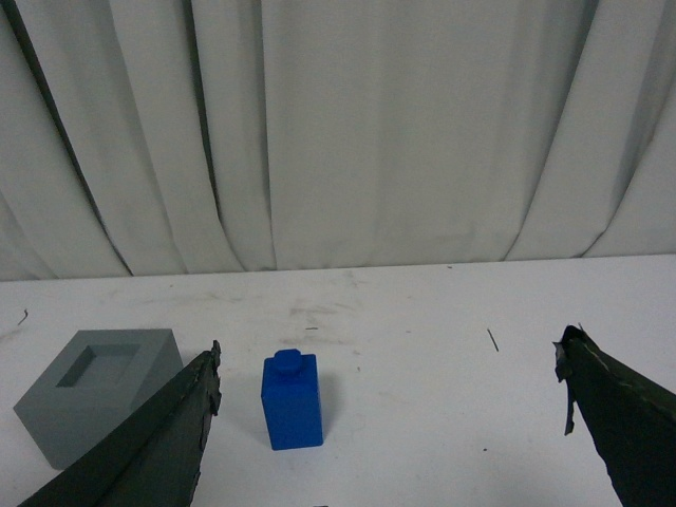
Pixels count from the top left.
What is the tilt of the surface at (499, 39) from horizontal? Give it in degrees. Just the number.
85
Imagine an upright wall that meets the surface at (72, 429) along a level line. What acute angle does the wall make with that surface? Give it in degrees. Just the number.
1
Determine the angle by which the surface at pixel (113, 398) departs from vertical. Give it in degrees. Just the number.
83
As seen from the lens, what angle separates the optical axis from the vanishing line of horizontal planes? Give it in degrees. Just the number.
30
